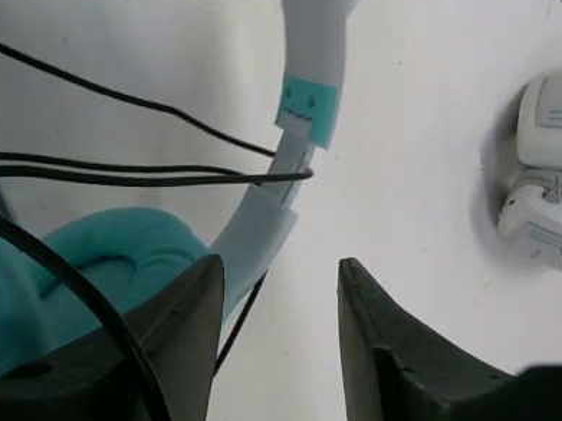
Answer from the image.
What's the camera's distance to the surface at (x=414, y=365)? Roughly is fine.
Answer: 8 cm
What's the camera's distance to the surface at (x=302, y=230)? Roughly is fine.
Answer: 38 cm
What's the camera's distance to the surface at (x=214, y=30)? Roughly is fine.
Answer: 31 cm
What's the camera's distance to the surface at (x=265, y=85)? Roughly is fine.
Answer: 33 cm
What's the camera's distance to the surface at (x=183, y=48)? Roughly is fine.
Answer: 30 cm
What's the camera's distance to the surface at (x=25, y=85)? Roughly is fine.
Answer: 26 cm
